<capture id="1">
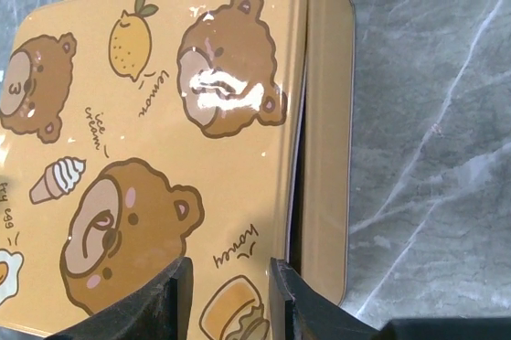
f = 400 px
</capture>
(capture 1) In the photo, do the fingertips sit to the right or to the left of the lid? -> Right
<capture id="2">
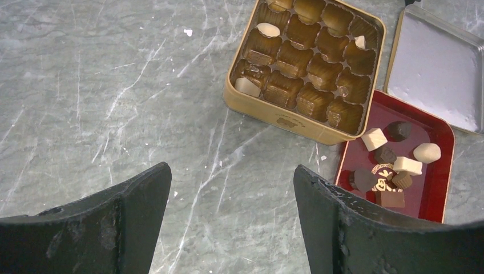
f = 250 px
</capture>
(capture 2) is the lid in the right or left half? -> Right
